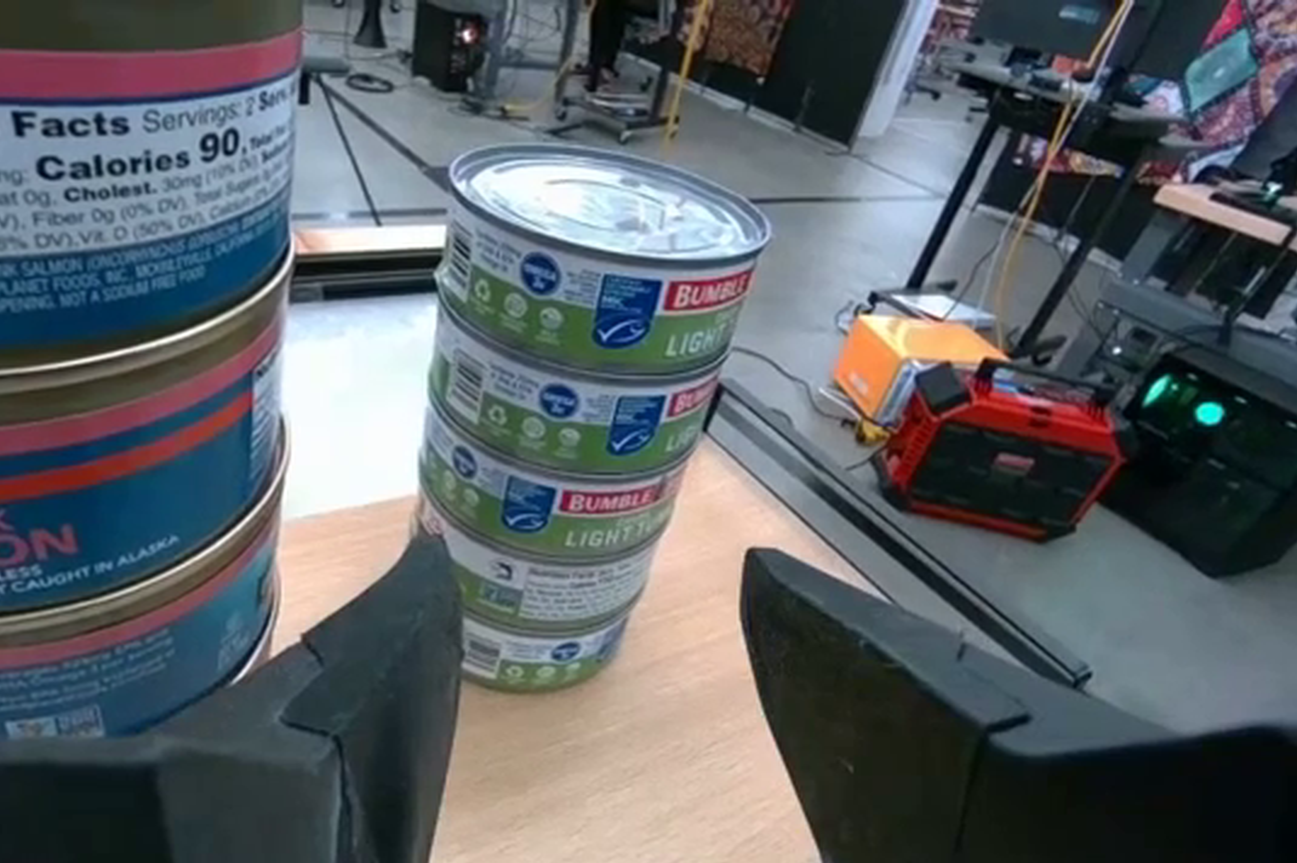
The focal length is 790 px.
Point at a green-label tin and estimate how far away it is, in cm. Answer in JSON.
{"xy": [558, 517], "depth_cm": 21.9}
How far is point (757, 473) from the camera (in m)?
0.406
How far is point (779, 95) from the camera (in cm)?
599.8
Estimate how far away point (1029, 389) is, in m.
2.108
